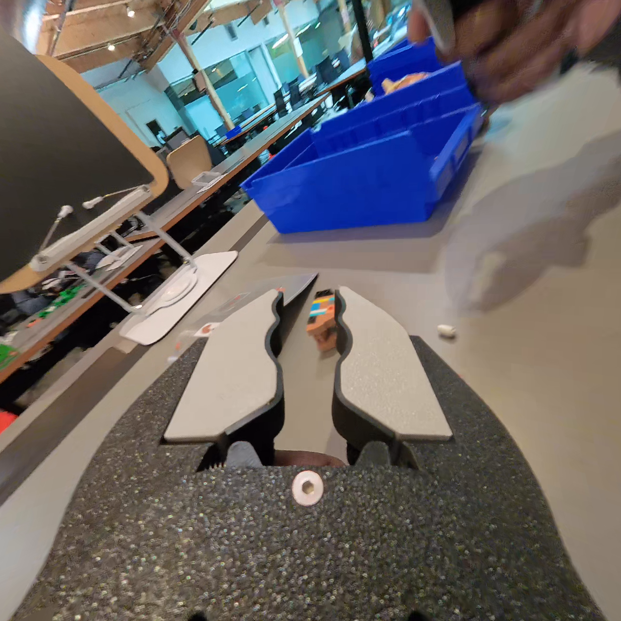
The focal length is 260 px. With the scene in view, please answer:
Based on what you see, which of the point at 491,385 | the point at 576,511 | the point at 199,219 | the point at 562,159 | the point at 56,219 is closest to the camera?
the point at 576,511

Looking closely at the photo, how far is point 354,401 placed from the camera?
0.071 meters

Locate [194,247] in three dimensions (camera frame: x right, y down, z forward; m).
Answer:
(-0.937, -0.507, 2.111)

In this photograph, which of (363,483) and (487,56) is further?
(487,56)

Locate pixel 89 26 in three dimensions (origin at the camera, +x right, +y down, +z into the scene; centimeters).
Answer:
(-378.0, -485.8, 445.4)

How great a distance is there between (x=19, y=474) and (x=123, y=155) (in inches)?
19.24

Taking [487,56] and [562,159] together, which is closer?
[487,56]

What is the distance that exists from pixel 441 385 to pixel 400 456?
0.078ft

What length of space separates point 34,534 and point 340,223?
0.470 m

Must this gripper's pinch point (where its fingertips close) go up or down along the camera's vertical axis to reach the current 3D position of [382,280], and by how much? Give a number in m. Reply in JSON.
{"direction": "up", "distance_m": 0.023}

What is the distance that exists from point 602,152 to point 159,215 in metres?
2.246

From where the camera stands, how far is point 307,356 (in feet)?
0.812

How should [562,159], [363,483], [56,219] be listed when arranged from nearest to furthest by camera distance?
[363,483] < [562,159] < [56,219]

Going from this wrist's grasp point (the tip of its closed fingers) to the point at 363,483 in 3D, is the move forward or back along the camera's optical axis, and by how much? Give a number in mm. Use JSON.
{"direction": "back", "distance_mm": 94}

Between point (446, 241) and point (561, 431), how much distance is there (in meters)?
0.193

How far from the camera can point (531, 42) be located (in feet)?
0.560

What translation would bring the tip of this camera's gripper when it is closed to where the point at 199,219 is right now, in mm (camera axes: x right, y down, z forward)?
(-800, -647, 1727)

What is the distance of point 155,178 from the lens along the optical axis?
0.486 m

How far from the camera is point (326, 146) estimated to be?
1.667ft

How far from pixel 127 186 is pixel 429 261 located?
1.655 ft

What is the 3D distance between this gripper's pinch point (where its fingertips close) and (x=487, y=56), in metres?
0.214

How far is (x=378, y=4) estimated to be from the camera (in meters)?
4.406

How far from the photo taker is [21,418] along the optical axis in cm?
42.1

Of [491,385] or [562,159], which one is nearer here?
[491,385]

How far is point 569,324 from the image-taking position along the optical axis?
0.553 feet

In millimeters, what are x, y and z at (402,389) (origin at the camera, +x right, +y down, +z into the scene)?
(26, 22, 74)

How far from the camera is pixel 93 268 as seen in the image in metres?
1.701
